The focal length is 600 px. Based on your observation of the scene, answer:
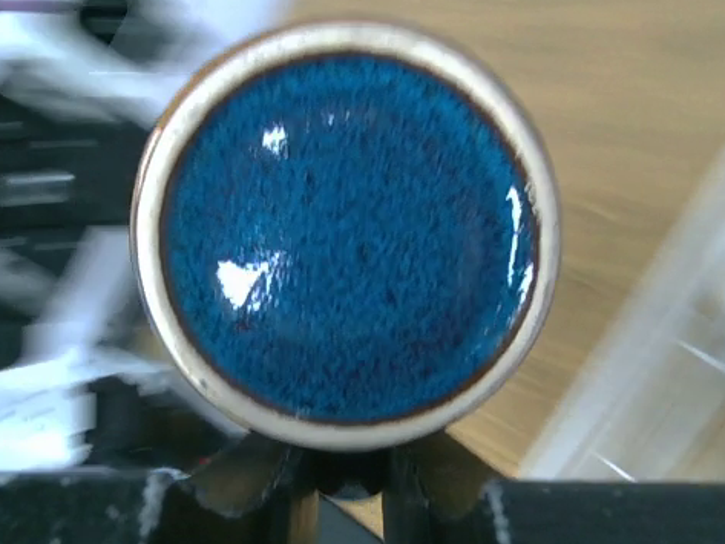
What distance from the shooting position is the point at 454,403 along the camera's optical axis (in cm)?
9.0

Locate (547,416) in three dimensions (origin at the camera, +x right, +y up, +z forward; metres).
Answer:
(0.137, -0.108, 0.437)

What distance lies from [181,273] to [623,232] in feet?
1.414

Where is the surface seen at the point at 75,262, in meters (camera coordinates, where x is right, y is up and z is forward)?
(-0.117, 0.003, 0.242)

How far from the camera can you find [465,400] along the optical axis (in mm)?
90

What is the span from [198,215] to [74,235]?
177 millimetres

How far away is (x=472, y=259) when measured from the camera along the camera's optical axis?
90mm

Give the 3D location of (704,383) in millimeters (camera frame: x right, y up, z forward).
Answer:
(222, -73, 385)

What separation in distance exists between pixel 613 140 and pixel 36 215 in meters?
0.426

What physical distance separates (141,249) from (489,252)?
0.052 meters

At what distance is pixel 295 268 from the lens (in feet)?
0.296

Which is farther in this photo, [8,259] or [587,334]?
[587,334]

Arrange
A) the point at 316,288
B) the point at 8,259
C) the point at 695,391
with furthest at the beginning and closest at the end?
the point at 695,391, the point at 8,259, the point at 316,288

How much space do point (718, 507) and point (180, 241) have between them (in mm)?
76

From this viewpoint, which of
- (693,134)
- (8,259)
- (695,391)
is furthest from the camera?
(693,134)

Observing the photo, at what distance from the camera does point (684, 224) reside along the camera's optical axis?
1.421 feet

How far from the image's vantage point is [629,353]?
1.380 feet

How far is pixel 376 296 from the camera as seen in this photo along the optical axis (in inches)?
3.54

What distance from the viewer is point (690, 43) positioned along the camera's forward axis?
0.485m

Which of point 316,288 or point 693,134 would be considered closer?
point 316,288

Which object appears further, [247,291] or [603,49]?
[603,49]

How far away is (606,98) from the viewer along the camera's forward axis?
1.673 ft

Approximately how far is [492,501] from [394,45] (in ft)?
0.234
